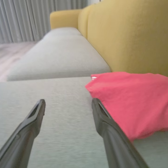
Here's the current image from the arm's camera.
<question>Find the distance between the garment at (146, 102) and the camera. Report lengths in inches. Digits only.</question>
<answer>8</answer>
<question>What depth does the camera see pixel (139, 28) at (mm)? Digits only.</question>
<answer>470</answer>
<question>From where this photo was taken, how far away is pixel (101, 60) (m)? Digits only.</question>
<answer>0.65</answer>
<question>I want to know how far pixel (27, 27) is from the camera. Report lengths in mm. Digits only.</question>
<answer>3153</answer>
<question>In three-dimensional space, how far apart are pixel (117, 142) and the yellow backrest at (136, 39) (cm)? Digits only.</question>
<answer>50</answer>
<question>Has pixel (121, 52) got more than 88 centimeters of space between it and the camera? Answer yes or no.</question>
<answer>No</answer>
